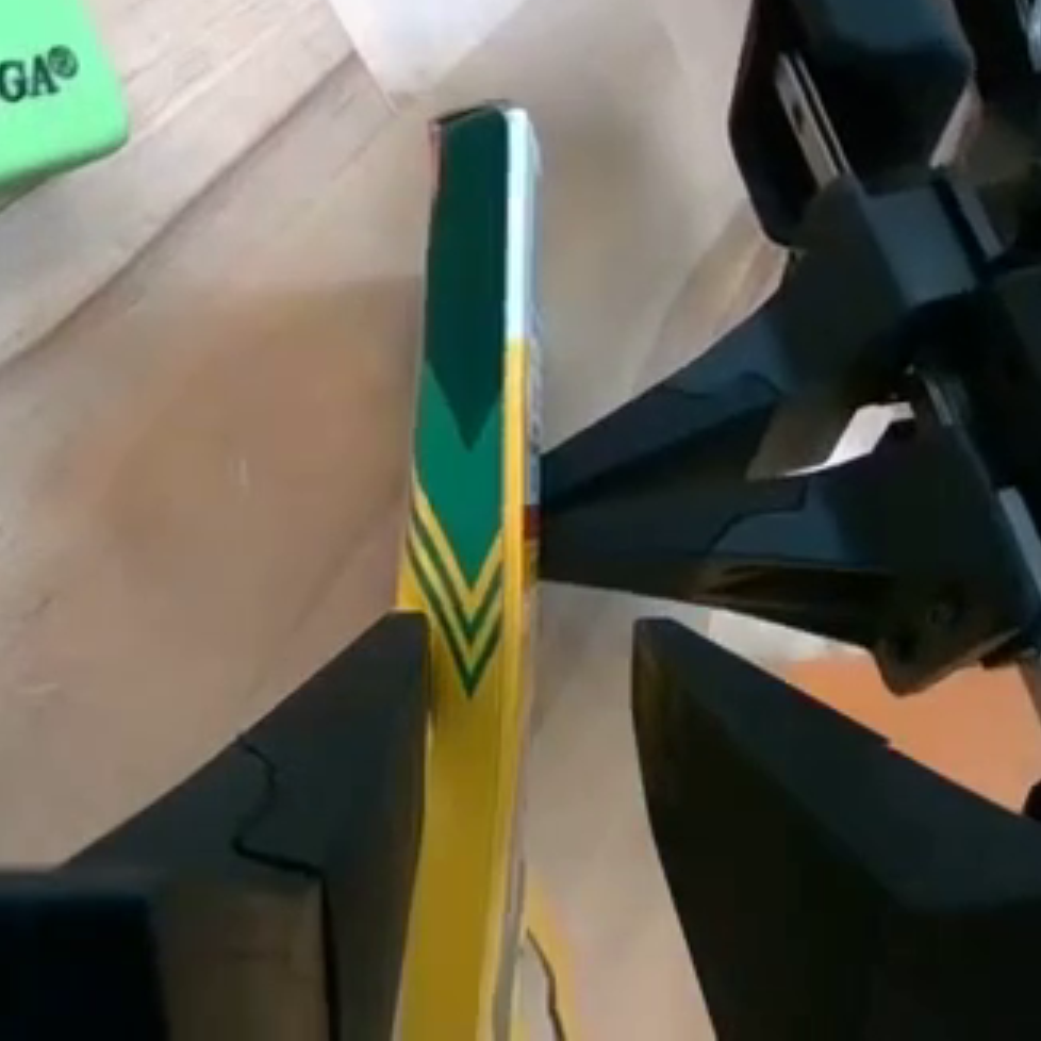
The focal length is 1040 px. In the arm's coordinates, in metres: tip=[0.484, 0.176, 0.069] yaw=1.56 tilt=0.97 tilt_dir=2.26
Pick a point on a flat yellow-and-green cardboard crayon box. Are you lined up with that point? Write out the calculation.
Flat yellow-and-green cardboard crayon box: at (477, 499)
Spot straight below the gripper: (509, 657)
Error right in the image ≈ -0.003 m
Error up in the image ≈ 0.016 m
Image right, in the arm's axes = (cos(yaw), sin(yaw)) = (cos(1.56), sin(1.56)) = (0.011, 1.000)
Image up, in the arm's axes = (-sin(yaw), cos(yaw)) = (-1.000, 0.011)
Move = error right · image right + error up · image up = -0.003 · (0.011, 1.000) + 0.016 · (-1.000, 0.011) = (-0.016, -0.003) m
Goal = tip + move = (0.484, 0.176) + (-0.016, -0.003) = (0.468, 0.173) m
Length of the move = √((-0.016)² + (-0.003)²) = 0.016 m
Lined up (within 0.02 m)? 0.016 < 0.02, so yes
